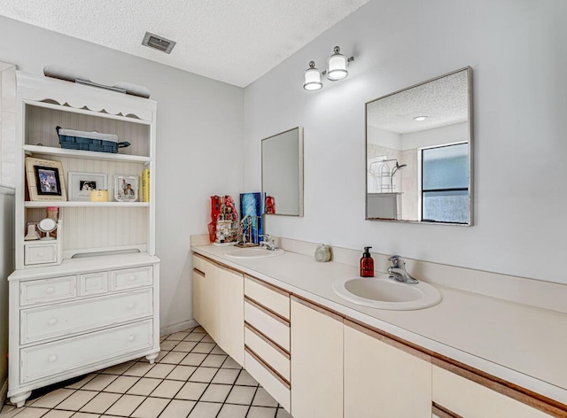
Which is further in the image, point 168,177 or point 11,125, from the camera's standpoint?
point 168,177

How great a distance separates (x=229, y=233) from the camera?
2.79 meters

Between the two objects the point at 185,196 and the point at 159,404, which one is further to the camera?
the point at 185,196

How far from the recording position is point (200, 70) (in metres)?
2.70

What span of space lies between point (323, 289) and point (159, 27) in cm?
219

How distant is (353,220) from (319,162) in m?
0.55

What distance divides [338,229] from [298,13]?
1519 mm

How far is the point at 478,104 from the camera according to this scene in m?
1.27

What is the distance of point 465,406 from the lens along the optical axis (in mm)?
782

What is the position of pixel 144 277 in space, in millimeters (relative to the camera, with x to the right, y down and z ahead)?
(-1080, 535, 2139)

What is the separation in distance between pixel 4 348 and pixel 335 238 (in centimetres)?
234

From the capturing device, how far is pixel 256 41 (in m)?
2.21

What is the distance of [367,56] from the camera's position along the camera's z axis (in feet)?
5.75

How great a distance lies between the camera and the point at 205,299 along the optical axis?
8.11ft

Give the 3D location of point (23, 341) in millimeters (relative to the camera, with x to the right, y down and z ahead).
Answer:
(-1615, 823, 1706)

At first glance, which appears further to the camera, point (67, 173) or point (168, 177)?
point (168, 177)

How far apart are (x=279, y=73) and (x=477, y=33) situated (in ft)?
5.39

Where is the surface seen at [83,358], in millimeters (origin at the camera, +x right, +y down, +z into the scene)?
(-1368, 1022, 1881)

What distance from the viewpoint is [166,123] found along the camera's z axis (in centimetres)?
261

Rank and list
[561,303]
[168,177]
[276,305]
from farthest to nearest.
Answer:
[168,177], [276,305], [561,303]

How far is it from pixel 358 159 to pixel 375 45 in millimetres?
702

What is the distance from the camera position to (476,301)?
116 cm

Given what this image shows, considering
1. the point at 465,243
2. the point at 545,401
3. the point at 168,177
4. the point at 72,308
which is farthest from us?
the point at 168,177
